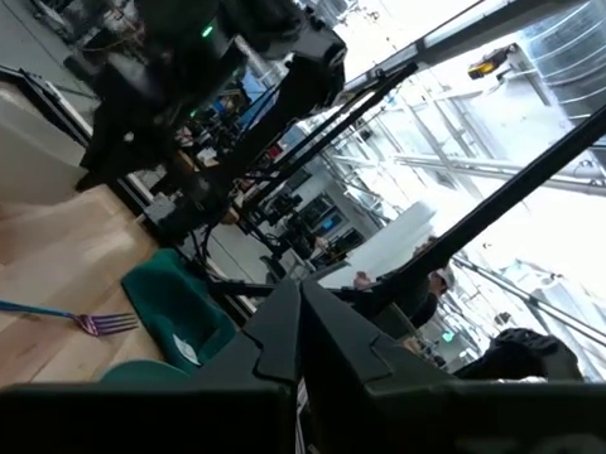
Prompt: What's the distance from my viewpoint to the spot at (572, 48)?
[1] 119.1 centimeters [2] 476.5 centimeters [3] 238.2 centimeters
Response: [3] 238.2 centimeters

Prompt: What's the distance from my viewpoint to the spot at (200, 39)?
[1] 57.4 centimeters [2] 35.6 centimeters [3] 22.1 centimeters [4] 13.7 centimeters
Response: [2] 35.6 centimeters

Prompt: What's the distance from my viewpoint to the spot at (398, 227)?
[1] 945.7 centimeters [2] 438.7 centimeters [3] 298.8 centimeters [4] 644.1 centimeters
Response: [2] 438.7 centimeters

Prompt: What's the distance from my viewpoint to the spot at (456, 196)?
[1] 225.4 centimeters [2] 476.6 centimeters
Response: [2] 476.6 centimeters

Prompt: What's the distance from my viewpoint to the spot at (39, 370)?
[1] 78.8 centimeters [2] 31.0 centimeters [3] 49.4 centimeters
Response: [2] 31.0 centimeters

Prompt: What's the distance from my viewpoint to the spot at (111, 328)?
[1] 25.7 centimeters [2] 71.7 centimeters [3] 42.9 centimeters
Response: [3] 42.9 centimeters

